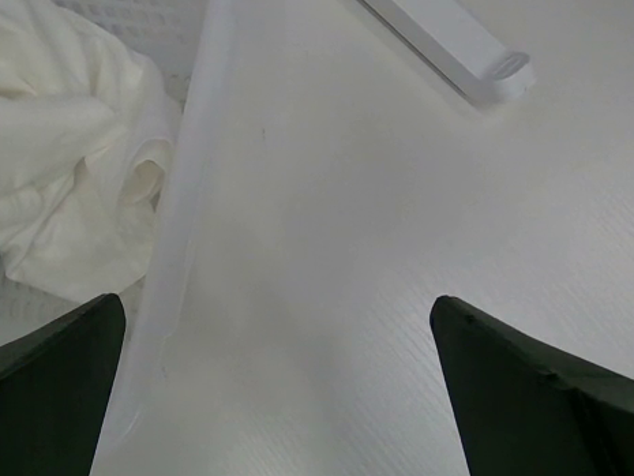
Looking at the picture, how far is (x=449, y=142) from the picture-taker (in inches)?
12.92

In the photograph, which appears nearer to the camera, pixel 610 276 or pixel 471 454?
pixel 471 454

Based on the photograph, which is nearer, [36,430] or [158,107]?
[36,430]

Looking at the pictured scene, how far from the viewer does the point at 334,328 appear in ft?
1.019

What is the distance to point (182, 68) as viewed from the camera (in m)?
0.332

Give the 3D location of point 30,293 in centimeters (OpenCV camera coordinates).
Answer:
(-17.5, 3.4, 31.4)

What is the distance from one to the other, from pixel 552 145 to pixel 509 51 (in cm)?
6.2

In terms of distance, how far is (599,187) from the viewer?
1.051 feet

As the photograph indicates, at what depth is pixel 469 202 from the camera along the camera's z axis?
321mm

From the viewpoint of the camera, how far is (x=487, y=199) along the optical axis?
321 mm

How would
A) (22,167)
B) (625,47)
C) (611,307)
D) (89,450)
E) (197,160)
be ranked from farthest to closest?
(625,47) → (611,307) → (22,167) → (197,160) → (89,450)

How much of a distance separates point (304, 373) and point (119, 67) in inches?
8.45

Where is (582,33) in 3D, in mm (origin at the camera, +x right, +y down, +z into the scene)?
(165, -127, 337)

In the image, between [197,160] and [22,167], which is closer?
[197,160]

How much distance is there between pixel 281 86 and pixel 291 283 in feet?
0.411

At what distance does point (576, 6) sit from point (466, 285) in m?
0.191

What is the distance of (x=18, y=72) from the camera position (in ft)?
0.852

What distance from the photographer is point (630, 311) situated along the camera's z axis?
30.8 cm

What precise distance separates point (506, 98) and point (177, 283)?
212mm

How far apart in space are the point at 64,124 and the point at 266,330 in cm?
15.6

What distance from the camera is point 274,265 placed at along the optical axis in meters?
0.318

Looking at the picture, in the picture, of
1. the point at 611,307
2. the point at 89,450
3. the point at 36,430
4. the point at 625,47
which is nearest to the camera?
the point at 36,430

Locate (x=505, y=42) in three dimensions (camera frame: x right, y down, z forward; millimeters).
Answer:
(117, -122, 338)
